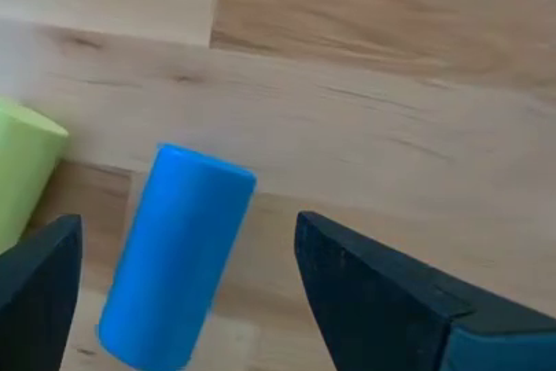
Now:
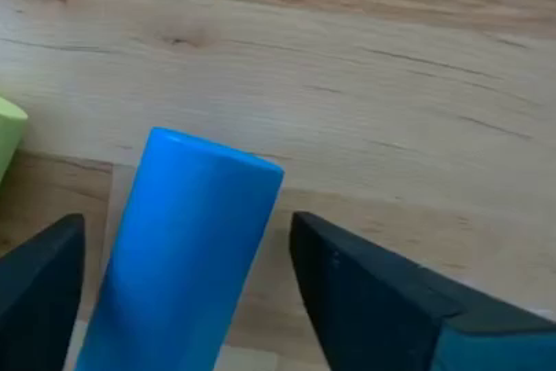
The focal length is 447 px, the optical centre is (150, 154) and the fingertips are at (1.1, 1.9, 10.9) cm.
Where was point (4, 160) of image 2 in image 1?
[51, 166]
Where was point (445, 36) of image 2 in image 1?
[385, 79]
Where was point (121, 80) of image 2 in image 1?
[140, 107]
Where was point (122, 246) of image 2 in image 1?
[135, 235]
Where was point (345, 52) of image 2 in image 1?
[309, 90]
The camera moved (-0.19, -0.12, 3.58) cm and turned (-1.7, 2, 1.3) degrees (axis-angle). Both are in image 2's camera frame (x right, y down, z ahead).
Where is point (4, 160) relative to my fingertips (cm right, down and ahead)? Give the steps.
Match in image 1: (51, 166)
Lens distortion: small
Without the rotation = (51, 166) rotated by (1.7, -2, -1.3) degrees = (35, 155)
Parallax in x = 35 - 4 = 31 px
Pixels from centre = 35 - 150 = -115 px
Depth = (focal length × move right - pixels from centre × move ahead) / parallax = (447 × (-0.19) - (-115) × 3.58) / 31 = (-84.93 - (-411.7)) / 31 = 326.77 / 31 = 10.5 cm
Right of the camera = (x - centre x) × depth / focal length = (4 - 150) × 10.5 / 447 = -3.4 cm
Down from the camera = (y - centre y) × depth / focal length = (160 - 154) × 10.5 / 447 = 0.1 cm
Offset = (right, down, depth) - fingertips = (-3.4, 0.1, 10.5) - (1.1, 1.9, 10.9) = (-4.5, -1.8, -0.4) cm
Would the fingertips close on that exact spot? maybe
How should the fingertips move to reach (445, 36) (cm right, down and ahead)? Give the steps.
Match in image 1: (385, 79)
Lens distortion: small
Without the rotation = (385, 79) rotated by (1.7, -2, -1.3) degrees = (365, 62)
Parallax in x = 365 - 445 = -80 px
Pixels from centre = 365 - 150 = 215 px
Depth = (focal length × move right - pixels from centre × move ahead) / parallax = (447 × (-0.19) - 215 × 3.58) / (-80) = (-84.93 - 769.7) / (-80) = -854.63 / (-80) = 10.7 cm
Right of the camera = (x - centre x) × depth / focal length = (445 - 150) × 10.7 / 447 = 7.1 cm
Down from the camera = (y - centre y) × depth / focal length = (36 - 154) × 10.7 / 447 = -2.8 cm
Offset = (right, down, depth) - fingertips = (7.1, -2.8, 10.7) - (1.1, 1.9, 10.9) = (6.0, -4.7, -0.2) cm
Would the fingertips close on that exact spot? no
